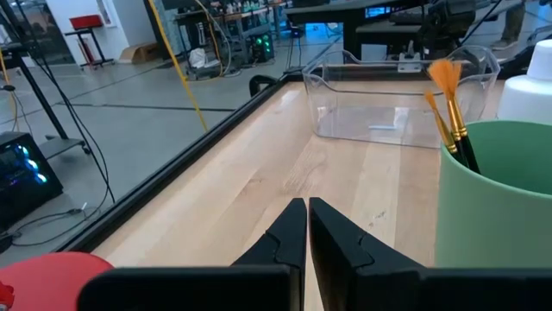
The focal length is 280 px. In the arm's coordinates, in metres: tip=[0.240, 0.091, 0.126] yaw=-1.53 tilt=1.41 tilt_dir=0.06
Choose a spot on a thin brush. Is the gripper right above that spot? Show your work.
Thin brush: at (442, 125)
Going straight down, the gripper lands: below the picture
Gap right in the picture ≈ 0.094 m
Gap up in the picture ≈ 0.078 m
Picture right, in the arm's axes = (cos(yaw), sin(yaw)) = (cos(-1.53), sin(-1.53)) = (0.041, -0.999)
Picture up, in the arm's axes = (-sin(yaw), cos(yaw)) = (0.999, 0.041)
Move = gap right × picture right + gap up × picture up = 0.094 × (0.041, -0.999) + 0.078 × (0.999, 0.041) = (0.082, -0.091) m
New position = tip + move = (0.240, 0.091) + (0.082, -0.091) = (0.322, 0.000) m
Length of the move = √(0.082² + (-0.091)²) = 0.122 m
Lined up (within 0.02 m)? 0.122 ≥ 0.02, so no
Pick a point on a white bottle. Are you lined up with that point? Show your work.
White bottle: at (526, 99)
Going straight down, the gripper lands: below the picture
Gap right in the picture ≈ 0.170 m
Gap up in the picture ≈ 0.109 m
Picture right, in the arm's axes = (cos(yaw), sin(yaw)) = (cos(-1.53), sin(-1.53)) = (0.041, -0.999)
Picture up, in the arm's axes = (-sin(yaw), cos(yaw)) = (0.999, 0.041)
Move = gap right × picture right + gap up × picture up = 0.170 × (0.041, -0.999) + 0.109 × (0.999, 0.041) = (0.116, -0.165) m
New position = tip + move = (0.240, 0.091) + (0.116, -0.165) = (0.356, -0.074) m
Length of the move = √(0.116² + (-0.165)²) = 0.202 m
Lined up (within 0.02 m)? 0.202 ≥ 0.02, so no
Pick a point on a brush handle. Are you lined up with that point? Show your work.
Brush handle: at (464, 141)
Going straight down, the gripper lands: below the picture
Gap right in the picture ≈ 0.108 m
Gap up in the picture ≈ 0.075 m
Picture right, in the arm's axes = (cos(yaw), sin(yaw)) = (cos(-1.53), sin(-1.53)) = (0.041, -0.999)
Picture up, in the arm's axes = (-sin(yaw), cos(yaw)) = (0.999, 0.041)
Move = gap right × picture right + gap up × picture up = 0.108 × (0.041, -0.999) + 0.075 × (0.999, 0.041) = (0.079, -0.105) m
New position = tip + move = (0.240, 0.091) + (0.079, -0.105) = (0.319, -0.014) m
Length of the move = √(0.079² + (-0.105)²) = 0.131 m
Lined up (within 0.02 m)? 0.131 ≥ 0.02, so no
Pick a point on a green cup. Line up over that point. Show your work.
Green cup: at (495, 203)
Going straight down, the gripper lands: below the picture
Gap right in the picture ≈ 0.097 m
Gap up in the picture ≈ 0.025 m
Picture right, in the arm's axes = (cos(yaw), sin(yaw)) = (cos(-1.53), sin(-1.53)) = (0.041, -0.999)
Picture up, in the arm's axes = (-sin(yaw), cos(yaw)) = (0.999, 0.041)
Move = gap right × picture right + gap up × picture up = 0.097 × (0.041, -0.999) + 0.025 × (0.999, 0.041) = (0.029, -0.096) m
New position = tip + move = (0.240, 0.091) + (0.029, -0.096) = (0.269, -0.005) m
Length of the move = √(0.029² + (-0.096)²) = 0.100 m
Lined up already (within 0.02 m)? 0.100 ≥ 0.02, so no
